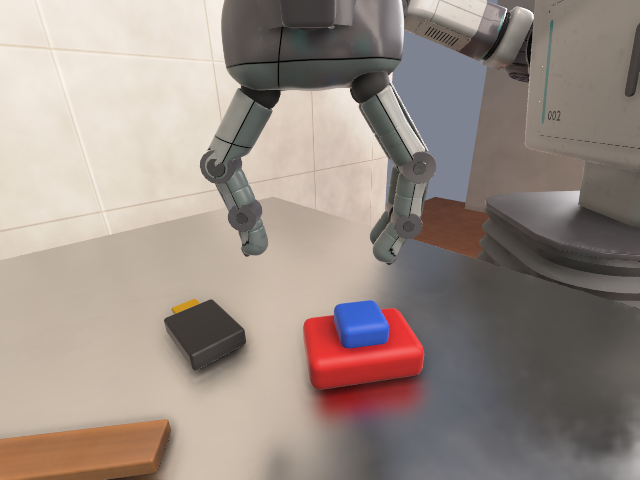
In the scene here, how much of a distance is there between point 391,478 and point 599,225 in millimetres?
529

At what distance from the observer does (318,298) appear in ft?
1.151

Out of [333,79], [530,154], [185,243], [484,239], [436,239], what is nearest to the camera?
[333,79]

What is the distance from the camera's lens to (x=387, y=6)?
142 mm

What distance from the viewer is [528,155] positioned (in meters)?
2.929

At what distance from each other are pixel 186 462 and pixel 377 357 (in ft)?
0.458

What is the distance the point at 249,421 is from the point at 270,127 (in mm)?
797

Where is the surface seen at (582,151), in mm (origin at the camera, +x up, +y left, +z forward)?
(140, -416, 491)

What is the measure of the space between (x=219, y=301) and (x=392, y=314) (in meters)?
0.195

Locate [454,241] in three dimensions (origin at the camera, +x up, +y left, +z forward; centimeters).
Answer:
(-1.3, -116.7, 268.5)

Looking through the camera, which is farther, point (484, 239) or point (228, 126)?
point (484, 239)

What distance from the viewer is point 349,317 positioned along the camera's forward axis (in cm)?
24.0

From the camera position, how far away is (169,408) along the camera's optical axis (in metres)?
0.225

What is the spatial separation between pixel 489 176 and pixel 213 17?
3242 mm

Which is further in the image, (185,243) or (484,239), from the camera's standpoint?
(484,239)

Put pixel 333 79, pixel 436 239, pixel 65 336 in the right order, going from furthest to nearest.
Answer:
1. pixel 436 239
2. pixel 65 336
3. pixel 333 79

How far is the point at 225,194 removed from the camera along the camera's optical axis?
0.631 ft

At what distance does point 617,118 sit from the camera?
0.419 metres

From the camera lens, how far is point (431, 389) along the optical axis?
234 millimetres

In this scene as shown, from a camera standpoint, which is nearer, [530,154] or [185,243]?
[185,243]

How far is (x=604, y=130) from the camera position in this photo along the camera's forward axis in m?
0.443

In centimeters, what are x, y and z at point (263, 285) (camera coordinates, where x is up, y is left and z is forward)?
(-5.6, 6.9, 38.1)

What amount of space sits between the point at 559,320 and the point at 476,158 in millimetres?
3433
